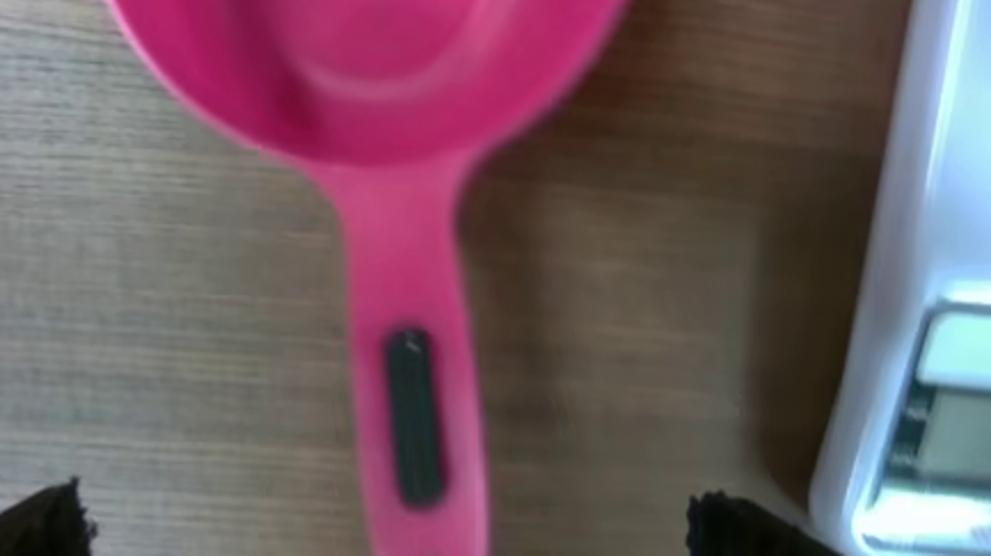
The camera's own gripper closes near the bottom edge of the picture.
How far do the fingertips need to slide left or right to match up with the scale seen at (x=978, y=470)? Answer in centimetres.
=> Right by 12.0 cm.
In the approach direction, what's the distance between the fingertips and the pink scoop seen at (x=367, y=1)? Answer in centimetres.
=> 9.6 cm.
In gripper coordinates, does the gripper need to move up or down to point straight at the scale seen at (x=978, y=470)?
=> Down.
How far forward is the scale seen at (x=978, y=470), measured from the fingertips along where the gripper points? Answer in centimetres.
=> 4.9 cm.
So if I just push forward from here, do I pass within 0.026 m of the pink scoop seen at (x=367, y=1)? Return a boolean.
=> False
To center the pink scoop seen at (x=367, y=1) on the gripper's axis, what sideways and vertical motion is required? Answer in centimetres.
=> Left by 0.8 cm / up by 5.4 cm.
